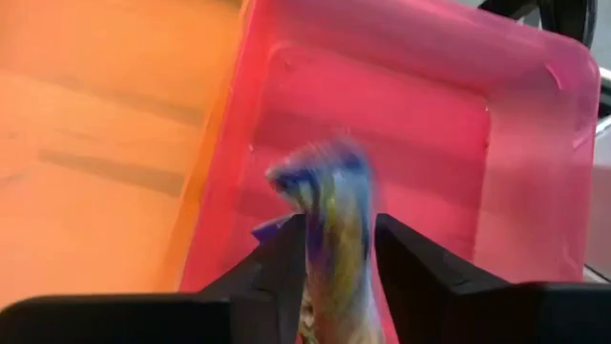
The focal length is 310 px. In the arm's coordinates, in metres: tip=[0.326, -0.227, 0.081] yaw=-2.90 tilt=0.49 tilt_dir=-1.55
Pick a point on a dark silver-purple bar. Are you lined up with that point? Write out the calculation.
Dark silver-purple bar: at (332, 196)
Spot straight below the gripper: (339, 224)
Gap right in the image ≈ -0.001 m
Gap up in the image ≈ 0.011 m
Image right, in the arm's axes = (cos(yaw), sin(yaw)) = (cos(-2.90), sin(-2.90)) = (-0.971, -0.239)
Image up, in the arm's axes = (-sin(yaw), cos(yaw)) = (0.239, -0.971)
Move = gap right × image right + gap up × image up = -0.001 × (-0.971, -0.239) + 0.011 × (0.239, -0.971) = (0.004, -0.010) m
New position = tip + move = (0.326, -0.227) + (0.004, -0.010) = (0.330, -0.237) m
Distance to move = √(0.004² + (-0.010)²) = 0.011 m
Lined up (within 0.02 m)? 0.011 < 0.02, so yes
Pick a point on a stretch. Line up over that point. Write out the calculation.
Stretch: at (334, 256)
Spot straight below the gripper: (339, 224)
Gap right in the image ≈ -0.002 m
Gap up in the image ≈ -0.011 m
Image right, in the arm's axes = (cos(yaw), sin(yaw)) = (cos(-2.90), sin(-2.90)) = (-0.971, -0.239)
Image up, in the arm's axes = (-sin(yaw), cos(yaw)) = (0.239, -0.971)
Move = gap right × image right + gap up × image up = -0.002 × (-0.971, -0.239) + (-0.011) × (0.239, -0.971) = (-0.001, 0.011) m
New position = tip + move = (0.326, -0.227) + (-0.001, 0.011) = (0.325, -0.216) m
Distance to move = √((-0.001)² + 0.011²) = 0.011 m
Lined up before moving (within 0.02 m)? 0.011 < 0.02, so yes
